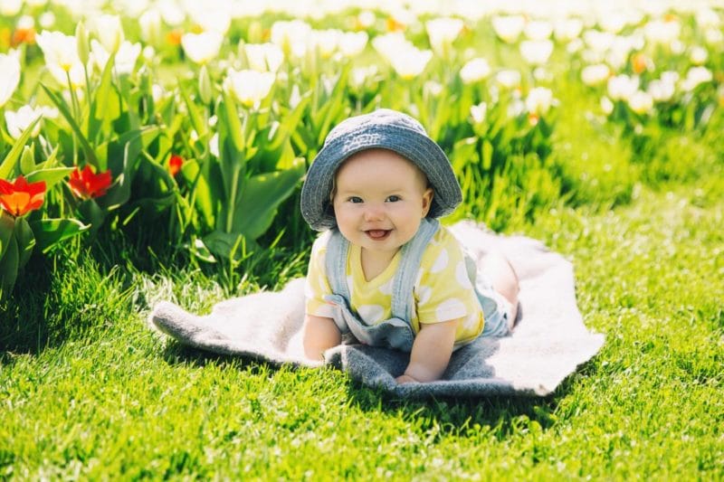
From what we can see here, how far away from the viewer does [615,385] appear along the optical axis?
8.32 ft

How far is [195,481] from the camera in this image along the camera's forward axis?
204 centimetres

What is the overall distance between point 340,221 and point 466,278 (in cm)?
42

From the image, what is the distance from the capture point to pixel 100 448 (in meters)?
2.11

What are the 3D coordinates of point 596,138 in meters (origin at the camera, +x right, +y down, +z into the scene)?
(1.31, -0.57, 4.84)

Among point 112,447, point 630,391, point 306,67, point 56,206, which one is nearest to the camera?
point 112,447

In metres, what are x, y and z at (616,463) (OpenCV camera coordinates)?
(0.64, 0.56, 2.17)

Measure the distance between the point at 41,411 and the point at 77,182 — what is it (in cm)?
97

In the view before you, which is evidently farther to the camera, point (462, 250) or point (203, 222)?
point (203, 222)

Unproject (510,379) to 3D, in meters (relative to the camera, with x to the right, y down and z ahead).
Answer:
(0.43, 0.40, 2.47)

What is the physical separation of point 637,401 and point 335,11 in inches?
233

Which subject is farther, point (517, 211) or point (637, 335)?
point (517, 211)

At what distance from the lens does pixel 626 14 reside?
6.32m

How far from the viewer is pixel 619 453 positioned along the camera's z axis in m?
2.21

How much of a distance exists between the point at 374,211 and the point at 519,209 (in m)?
1.70

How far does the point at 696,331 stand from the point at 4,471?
2169 millimetres

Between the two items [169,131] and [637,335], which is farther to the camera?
[169,131]

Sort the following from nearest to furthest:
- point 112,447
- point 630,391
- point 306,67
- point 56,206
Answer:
point 112,447, point 630,391, point 56,206, point 306,67

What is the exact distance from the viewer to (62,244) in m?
2.98

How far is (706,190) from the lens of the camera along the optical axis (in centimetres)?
434

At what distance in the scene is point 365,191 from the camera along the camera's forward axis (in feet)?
7.65

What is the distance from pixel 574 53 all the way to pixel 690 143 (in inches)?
54.0

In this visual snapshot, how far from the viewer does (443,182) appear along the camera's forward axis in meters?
2.42
